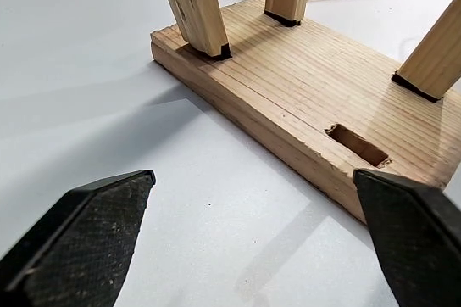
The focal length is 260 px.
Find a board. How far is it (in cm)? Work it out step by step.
Pixel: (306, 82)
Endpoints: (156, 31), (451, 177)
Span in pixels = sqrt((451 - 156)^2 + (177 - 31)^2) = 329 px
Physical span ≈ 24.2 cm
Distance = focal length * physical span / span in pixels = 260 * 24.2 / 329 = 19.1 cm
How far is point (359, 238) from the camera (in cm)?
14.6
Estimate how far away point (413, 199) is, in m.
0.063
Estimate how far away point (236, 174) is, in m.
0.167
